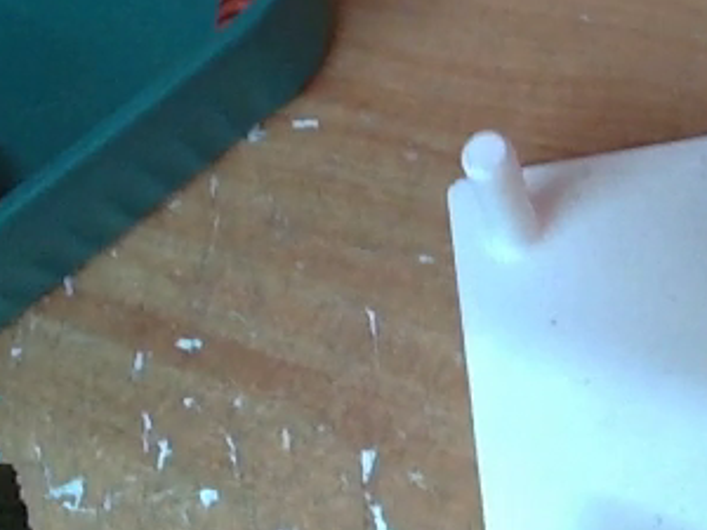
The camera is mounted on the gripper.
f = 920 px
**Question:** depth from camera for the spot at (340, 469)
**Answer:** 11.2 inches from the camera.

**Question:** how far away is the spot at (43, 114) from the camera in this shot
**Answer:** Close to 14.0 inches.

**Question:** Tell me how far it is between the spot at (340, 469) and the spot at (630, 83).
**Answer:** Around 6.1 inches.

**Question:** How far does the spot at (625, 382) lie from the point of view of this shot?
**Answer:** About 10.0 inches from the camera.

